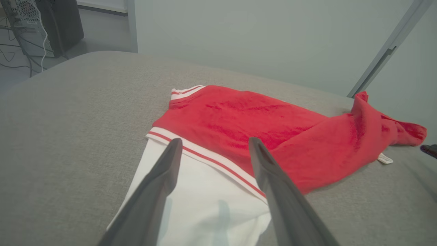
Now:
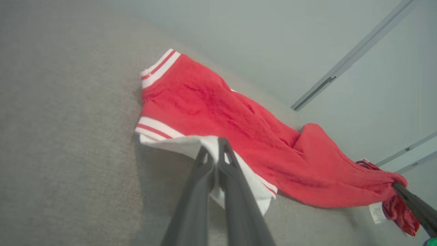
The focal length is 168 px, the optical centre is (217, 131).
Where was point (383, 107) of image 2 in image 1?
out of view
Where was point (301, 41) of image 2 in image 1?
[340, 22]
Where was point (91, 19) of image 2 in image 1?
[144, 77]
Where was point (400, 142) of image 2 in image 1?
out of view
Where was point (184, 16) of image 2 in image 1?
[213, 42]
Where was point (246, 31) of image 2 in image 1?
[276, 33]
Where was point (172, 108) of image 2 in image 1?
[225, 138]
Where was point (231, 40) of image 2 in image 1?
[263, 47]
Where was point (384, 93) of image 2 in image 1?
out of view
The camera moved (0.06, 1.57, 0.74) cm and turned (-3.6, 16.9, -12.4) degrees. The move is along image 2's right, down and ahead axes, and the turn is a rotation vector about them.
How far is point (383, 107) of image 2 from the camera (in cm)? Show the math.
In image 1: out of view, so can't triangulate
Estimated depth ≈ 88.5 cm
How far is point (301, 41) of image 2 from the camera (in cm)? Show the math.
In image 1: (340, 22)
Lens distortion: too large to triangulate
Estimated depth ≈ 66.4 cm
